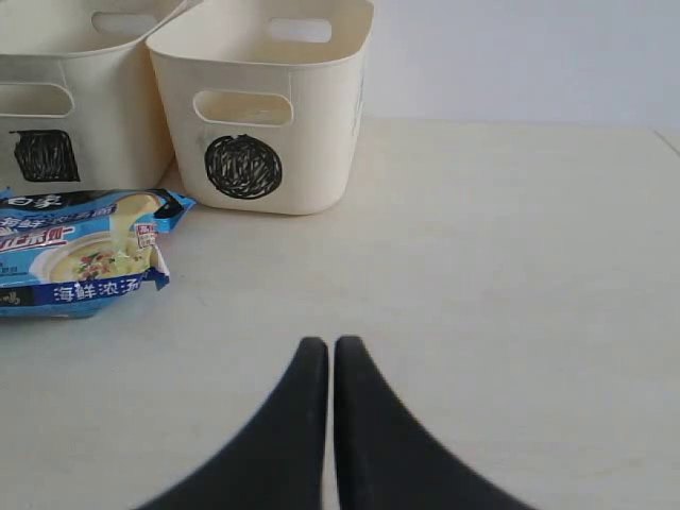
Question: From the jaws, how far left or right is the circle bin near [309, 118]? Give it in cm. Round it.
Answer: Left 2 centimetres

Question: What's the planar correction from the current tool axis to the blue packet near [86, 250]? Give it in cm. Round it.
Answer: Left 16 centimetres, then down 6 centimetres

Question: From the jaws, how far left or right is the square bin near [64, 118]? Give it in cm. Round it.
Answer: Left 21 centimetres

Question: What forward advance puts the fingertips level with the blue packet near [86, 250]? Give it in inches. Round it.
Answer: 9 inches

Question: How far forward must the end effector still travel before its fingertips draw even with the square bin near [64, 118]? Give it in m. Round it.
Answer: 0.32 metres

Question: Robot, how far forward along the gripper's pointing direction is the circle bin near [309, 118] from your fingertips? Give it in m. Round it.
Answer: 0.32 metres

